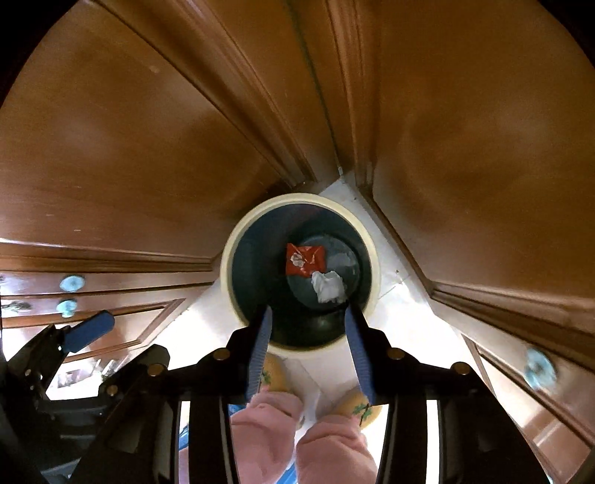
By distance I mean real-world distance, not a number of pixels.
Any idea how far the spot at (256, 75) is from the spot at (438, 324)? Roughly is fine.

About 22 inches.

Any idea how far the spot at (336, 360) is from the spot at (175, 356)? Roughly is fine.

About 22 inches.

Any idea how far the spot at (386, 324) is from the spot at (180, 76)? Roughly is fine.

About 22 inches.

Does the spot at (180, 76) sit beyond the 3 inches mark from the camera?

Yep.

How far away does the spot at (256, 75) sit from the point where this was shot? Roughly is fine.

About 7 inches.

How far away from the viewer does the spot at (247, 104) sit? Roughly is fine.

About 8 inches.

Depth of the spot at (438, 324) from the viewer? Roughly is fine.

About 18 inches.

